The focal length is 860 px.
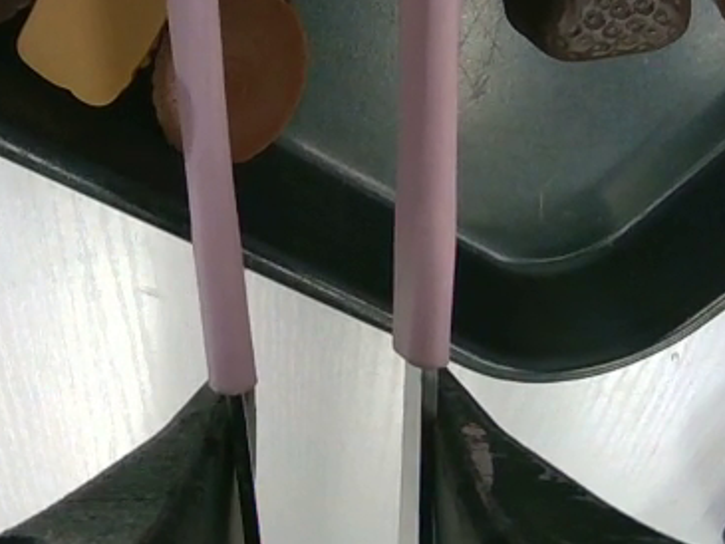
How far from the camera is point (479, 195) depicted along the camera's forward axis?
193 mm

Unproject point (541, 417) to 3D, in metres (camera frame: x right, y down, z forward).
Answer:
(0.053, 0.044, 0.258)

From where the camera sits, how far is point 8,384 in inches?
8.24

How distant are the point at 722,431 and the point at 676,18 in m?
0.17

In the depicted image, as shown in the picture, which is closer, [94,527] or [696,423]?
[94,527]

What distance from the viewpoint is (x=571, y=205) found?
7.84 inches

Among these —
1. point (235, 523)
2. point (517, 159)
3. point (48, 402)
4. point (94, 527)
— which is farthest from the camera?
point (48, 402)

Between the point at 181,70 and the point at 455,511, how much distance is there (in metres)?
0.06

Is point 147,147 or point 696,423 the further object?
point 696,423

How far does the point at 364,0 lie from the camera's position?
155 mm

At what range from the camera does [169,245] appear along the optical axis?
0.19 m

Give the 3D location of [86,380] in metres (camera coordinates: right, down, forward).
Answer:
(-0.069, 0.027, 0.213)

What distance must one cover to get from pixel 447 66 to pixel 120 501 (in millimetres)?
63

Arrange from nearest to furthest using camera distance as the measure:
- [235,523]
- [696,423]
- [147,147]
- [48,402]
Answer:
[235,523] < [147,147] < [48,402] < [696,423]

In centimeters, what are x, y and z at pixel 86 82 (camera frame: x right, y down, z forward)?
(-4.5, -3.1, 13.7)

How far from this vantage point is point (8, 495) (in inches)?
9.52

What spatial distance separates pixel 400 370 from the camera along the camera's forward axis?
232 millimetres

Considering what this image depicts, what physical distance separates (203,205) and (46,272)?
0.09 metres

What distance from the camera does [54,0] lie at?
0.424 ft

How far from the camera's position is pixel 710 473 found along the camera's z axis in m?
0.30

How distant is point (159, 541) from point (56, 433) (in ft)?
0.55

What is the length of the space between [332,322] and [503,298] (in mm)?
42

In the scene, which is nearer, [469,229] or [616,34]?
[616,34]
